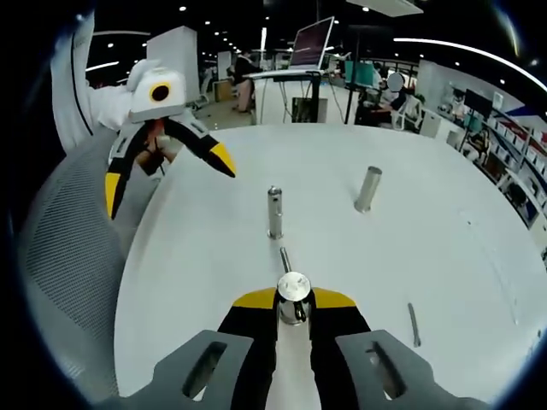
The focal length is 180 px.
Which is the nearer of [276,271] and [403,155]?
[276,271]

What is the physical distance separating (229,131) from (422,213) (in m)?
0.506

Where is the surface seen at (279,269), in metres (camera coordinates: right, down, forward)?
(-0.005, 0.062, 0.177)

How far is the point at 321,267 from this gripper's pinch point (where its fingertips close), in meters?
0.063

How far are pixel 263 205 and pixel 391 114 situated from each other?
94.03 inches

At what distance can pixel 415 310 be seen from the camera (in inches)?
5.15

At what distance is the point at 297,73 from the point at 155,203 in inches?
22.17

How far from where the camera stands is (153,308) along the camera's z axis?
0.426ft

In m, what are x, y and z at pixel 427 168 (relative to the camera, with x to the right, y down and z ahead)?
(0.380, -0.105, 0.360)

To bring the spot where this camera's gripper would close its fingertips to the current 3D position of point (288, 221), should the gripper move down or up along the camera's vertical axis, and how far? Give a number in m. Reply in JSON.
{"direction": "up", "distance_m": 0.045}

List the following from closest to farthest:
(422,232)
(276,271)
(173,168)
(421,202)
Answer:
(276,271) → (422,232) → (421,202) → (173,168)

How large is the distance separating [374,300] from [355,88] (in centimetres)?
190.6

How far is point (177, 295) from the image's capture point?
146 mm

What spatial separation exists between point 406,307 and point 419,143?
0.642 meters

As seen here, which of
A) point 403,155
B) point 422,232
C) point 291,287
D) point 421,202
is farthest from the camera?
point 403,155

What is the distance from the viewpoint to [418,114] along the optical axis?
2201 mm

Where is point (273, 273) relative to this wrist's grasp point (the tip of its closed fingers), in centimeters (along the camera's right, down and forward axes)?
(-1.4, 0.4, 4.8)

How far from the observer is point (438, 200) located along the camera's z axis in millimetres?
266

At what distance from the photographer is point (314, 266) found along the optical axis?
0.590ft

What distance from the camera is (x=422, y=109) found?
6.936 ft

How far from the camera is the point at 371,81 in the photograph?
49.59 inches

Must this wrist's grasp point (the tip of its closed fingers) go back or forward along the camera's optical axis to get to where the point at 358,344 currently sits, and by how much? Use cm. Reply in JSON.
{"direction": "back", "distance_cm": 7.9}

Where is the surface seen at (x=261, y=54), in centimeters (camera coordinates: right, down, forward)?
(-59.1, -392.9, 333.3)

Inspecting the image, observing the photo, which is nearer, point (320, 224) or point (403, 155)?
point (320, 224)

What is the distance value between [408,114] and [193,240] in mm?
3304

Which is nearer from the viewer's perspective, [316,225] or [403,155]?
[316,225]

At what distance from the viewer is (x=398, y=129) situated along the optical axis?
190.6 cm
